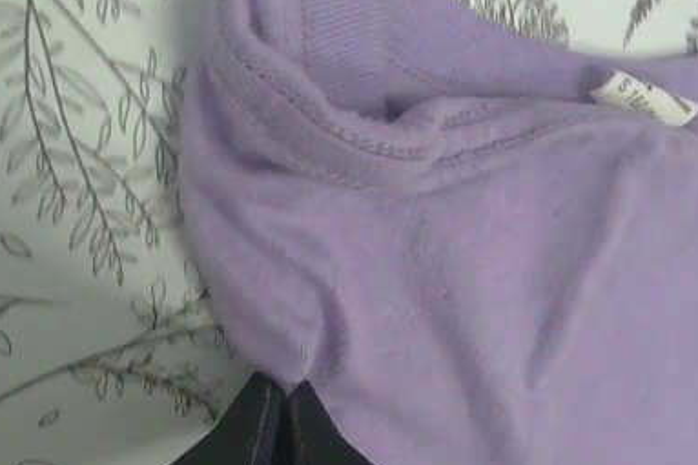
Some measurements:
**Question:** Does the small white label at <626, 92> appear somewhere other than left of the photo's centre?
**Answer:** Yes.

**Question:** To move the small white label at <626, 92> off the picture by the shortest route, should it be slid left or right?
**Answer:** Right.

